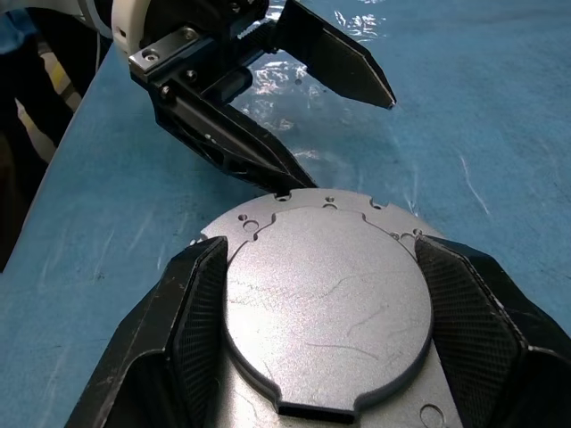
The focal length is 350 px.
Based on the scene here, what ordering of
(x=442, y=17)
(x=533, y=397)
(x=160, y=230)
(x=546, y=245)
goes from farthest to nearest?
1. (x=442, y=17)
2. (x=160, y=230)
3. (x=546, y=245)
4. (x=533, y=397)

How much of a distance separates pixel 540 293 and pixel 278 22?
166mm

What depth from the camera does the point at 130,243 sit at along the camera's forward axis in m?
0.170

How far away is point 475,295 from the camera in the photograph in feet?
0.233

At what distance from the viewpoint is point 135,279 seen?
0.515 ft

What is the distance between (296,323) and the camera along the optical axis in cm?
8.1

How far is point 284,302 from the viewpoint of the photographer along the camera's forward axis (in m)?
0.085

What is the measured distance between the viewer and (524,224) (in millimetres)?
150

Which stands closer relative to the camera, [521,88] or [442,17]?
[521,88]

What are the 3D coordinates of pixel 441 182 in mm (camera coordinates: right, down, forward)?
(75, -16, 169)

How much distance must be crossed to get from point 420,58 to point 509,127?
85 millimetres

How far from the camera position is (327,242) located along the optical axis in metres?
0.097

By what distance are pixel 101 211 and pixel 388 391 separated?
0.554 ft

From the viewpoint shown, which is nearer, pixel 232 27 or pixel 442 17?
pixel 232 27

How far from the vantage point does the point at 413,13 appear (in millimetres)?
289

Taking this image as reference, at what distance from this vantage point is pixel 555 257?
14.0 cm

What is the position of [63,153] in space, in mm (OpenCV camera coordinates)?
(-141, -40, 221)

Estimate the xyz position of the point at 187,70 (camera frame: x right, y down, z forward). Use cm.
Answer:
(-3.8, -5.7, 13.6)

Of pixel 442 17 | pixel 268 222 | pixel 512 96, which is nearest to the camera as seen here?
pixel 268 222

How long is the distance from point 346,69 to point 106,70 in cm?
21.6

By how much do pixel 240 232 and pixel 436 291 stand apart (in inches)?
2.22

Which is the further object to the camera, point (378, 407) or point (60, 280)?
point (60, 280)
